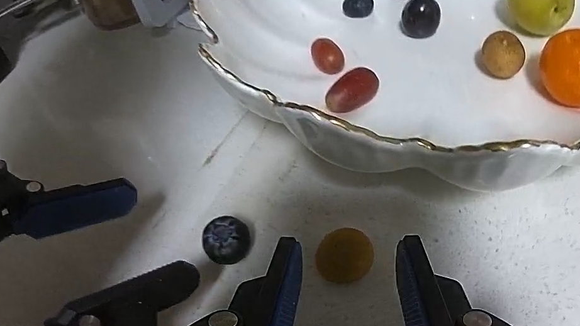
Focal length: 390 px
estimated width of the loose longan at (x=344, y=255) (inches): 0.9
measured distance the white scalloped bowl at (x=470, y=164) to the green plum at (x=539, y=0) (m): 0.165
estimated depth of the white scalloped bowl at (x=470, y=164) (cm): 11.2
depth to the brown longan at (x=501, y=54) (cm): 20.0
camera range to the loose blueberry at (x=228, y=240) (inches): 6.2
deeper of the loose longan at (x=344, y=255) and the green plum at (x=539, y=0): green plum
